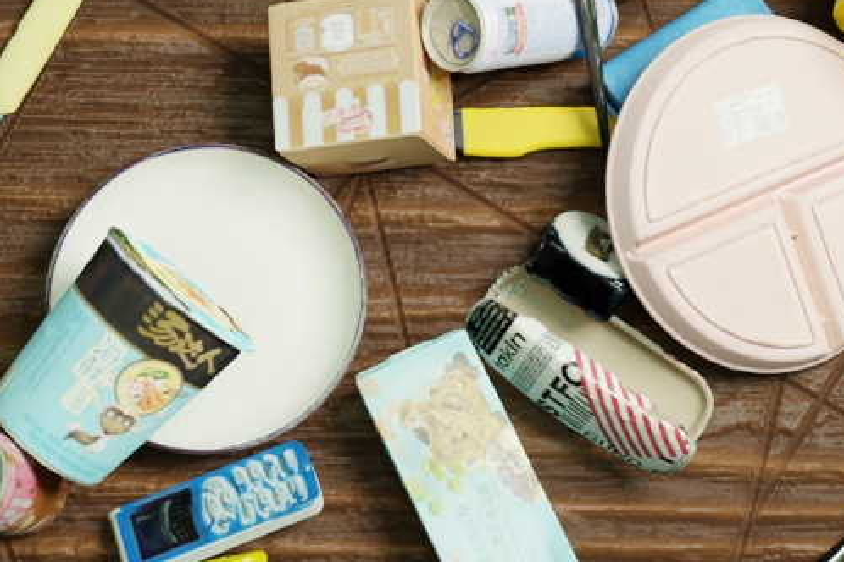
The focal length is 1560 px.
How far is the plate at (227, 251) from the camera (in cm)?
96.3
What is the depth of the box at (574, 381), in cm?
97.2
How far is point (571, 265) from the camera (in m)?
0.960
